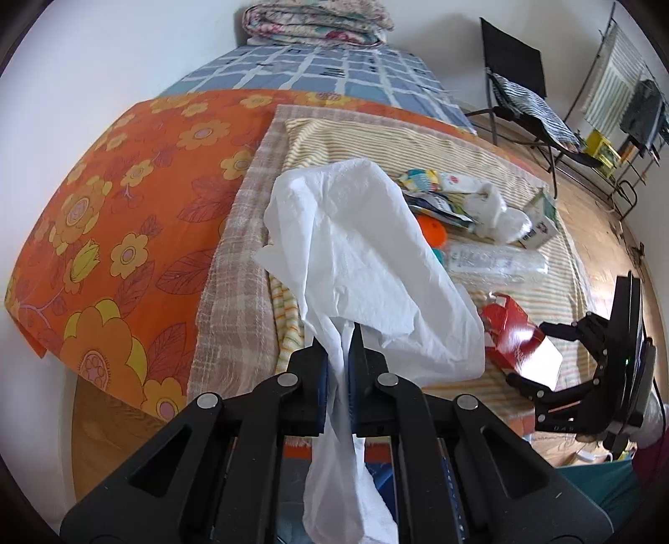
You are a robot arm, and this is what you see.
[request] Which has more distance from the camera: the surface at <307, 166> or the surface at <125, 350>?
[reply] surface at <307, 166>
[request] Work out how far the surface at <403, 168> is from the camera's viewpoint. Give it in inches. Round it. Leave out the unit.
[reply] 14
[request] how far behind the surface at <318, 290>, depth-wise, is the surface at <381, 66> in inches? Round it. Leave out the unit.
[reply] 28
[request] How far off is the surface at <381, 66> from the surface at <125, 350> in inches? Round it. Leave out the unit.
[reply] 46
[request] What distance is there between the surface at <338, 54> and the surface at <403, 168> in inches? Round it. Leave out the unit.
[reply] 37
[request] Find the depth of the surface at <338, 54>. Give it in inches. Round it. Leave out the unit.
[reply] 34
